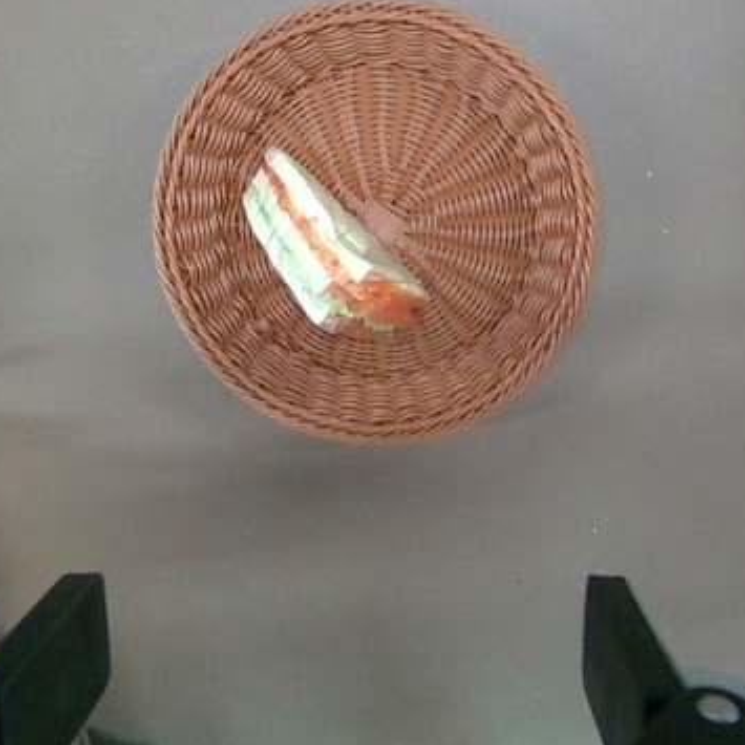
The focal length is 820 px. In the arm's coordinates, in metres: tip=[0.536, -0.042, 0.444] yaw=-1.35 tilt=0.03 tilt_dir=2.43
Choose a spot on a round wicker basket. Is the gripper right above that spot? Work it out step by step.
Round wicker basket: pixel (418, 116)
Spot straight below the gripper: (403, 304)
Error right in the image ≈ 0.011 m
Error up in the image ≈ 0.123 m
Image right, in the arm's axes = (cos(yaw), sin(yaw)) = (cos(-1.35), sin(-1.35)) = (0.219, -0.976)
Image up, in the arm's axes = (-sin(yaw), cos(yaw)) = (0.976, 0.219)
Move = error right · image right + error up · image up = 0.011 · (0.219, -0.976) + 0.123 · (0.976, 0.219) = (0.122, 0.016) m
New position = tip + move = (0.536, -0.042) + (0.122, 0.016) = (0.658, -0.026) m
Distance to move = √(0.122² + 0.016²) = 0.123 m
Lined up (within 0.02 m)? 0.123 ≥ 0.02, so no
